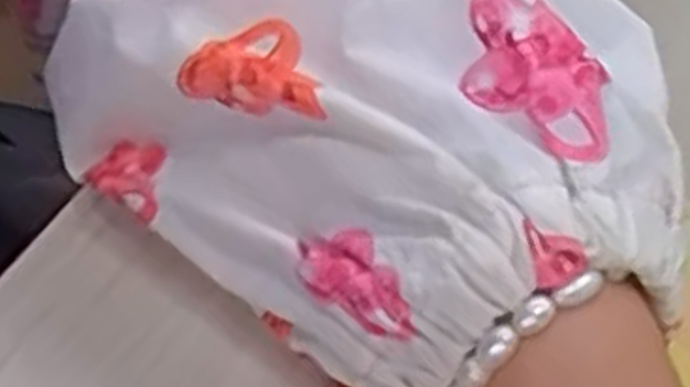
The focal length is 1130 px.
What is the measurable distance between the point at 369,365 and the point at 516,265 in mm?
36

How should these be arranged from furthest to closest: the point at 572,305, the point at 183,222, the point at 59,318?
the point at 59,318 → the point at 183,222 → the point at 572,305

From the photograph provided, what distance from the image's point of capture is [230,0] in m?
0.213

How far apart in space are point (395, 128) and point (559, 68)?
0.030 m

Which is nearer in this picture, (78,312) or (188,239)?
(188,239)

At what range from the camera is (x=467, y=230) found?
7.34 inches

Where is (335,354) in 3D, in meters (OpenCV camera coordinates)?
(-0.002, 0.029, 0.208)

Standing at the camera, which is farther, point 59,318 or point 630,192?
point 59,318

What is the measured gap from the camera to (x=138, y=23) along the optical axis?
218mm

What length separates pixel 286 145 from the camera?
8.42 inches

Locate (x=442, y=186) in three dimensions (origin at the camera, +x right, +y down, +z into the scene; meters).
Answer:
(0.016, -0.001, 0.189)

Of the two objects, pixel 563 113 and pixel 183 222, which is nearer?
pixel 563 113

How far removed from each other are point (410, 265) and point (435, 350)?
0.049ft

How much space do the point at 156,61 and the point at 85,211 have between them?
6.0 centimetres

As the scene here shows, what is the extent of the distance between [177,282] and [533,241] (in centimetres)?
9.8

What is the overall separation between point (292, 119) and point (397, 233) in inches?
1.26

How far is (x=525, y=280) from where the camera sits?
18.2cm

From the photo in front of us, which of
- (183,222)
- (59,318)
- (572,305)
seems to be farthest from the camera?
(59,318)

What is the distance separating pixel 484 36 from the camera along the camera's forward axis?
200 mm

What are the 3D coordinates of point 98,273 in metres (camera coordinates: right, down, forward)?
(-0.054, 0.017, 0.255)

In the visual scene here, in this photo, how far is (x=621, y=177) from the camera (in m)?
0.191

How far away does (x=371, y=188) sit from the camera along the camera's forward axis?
200mm

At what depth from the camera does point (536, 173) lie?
0.189 metres
